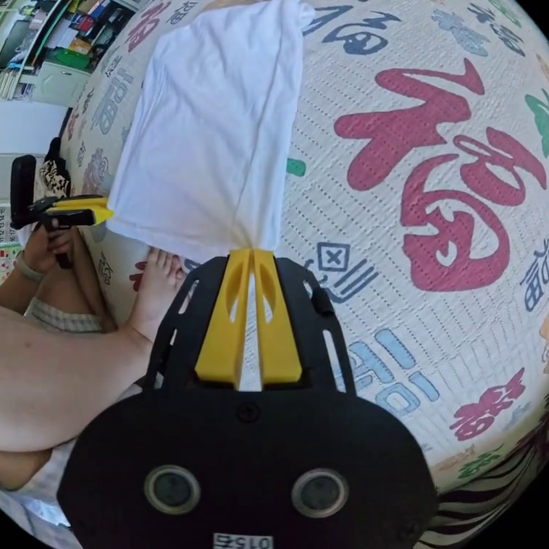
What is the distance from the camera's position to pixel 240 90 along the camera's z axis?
0.144 meters

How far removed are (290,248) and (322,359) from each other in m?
0.114

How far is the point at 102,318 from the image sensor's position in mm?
343

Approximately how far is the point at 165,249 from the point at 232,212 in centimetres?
10.2

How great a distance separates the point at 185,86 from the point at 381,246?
0.270 m

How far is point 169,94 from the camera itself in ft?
0.554

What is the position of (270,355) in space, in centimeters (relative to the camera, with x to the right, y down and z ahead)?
(-0.1, 2.8, 6.7)

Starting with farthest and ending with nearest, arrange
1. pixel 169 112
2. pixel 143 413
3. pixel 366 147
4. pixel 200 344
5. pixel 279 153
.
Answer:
pixel 169 112
pixel 279 153
pixel 366 147
pixel 200 344
pixel 143 413

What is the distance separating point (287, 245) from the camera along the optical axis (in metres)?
0.169

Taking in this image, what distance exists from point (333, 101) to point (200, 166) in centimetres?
14.0

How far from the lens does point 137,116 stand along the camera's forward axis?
7.47 inches

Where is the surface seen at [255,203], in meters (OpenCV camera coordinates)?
(-0.016, -0.061, 0.166)

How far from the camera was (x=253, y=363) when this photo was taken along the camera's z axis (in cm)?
21.9

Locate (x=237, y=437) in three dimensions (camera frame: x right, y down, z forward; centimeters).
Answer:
(-0.8, 4.1, 4.2)

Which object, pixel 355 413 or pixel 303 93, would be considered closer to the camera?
pixel 355 413

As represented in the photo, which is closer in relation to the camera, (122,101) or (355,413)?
(355,413)

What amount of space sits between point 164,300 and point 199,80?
0.943 ft

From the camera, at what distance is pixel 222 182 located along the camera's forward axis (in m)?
0.173

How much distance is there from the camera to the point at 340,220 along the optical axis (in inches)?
5.81

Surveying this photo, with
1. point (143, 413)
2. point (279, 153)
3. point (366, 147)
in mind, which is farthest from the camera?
point (279, 153)

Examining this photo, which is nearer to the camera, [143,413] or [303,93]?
[143,413]

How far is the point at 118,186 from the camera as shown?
0.696 feet

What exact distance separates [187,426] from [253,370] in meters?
0.194
